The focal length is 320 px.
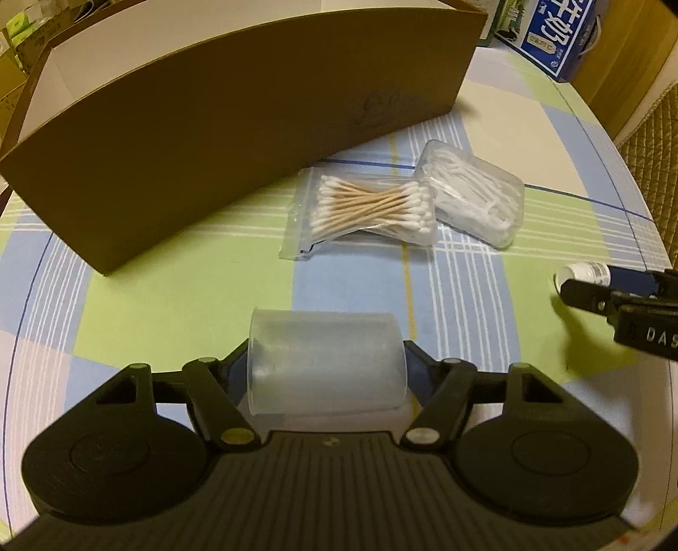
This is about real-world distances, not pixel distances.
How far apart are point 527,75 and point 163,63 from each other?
0.514m

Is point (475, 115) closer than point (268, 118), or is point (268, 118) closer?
point (268, 118)

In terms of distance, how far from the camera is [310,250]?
201 millimetres

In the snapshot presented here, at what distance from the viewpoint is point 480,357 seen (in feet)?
0.572

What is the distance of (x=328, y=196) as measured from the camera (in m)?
0.202

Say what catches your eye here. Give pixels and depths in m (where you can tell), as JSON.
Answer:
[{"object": "clear plastic cup", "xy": [326, 335]}, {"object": "bottle", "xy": [580, 272], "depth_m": 0.172}, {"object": "long brown cardboard box", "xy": [211, 127], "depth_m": 0.149}]

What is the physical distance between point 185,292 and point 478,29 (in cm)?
30.0

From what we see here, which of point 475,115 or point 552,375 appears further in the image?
point 475,115

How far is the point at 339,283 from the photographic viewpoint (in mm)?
192

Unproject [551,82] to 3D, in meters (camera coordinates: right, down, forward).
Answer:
(0.371, -0.317, 0.366)

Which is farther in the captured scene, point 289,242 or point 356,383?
point 289,242

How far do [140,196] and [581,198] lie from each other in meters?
0.381

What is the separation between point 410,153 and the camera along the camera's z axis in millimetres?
247

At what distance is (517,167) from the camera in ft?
0.832

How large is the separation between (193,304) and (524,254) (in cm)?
23.7

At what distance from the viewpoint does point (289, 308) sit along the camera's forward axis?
18.2 cm

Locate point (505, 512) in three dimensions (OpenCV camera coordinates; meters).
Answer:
(0.029, 0.041, 0.035)

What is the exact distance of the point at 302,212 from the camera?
215 mm
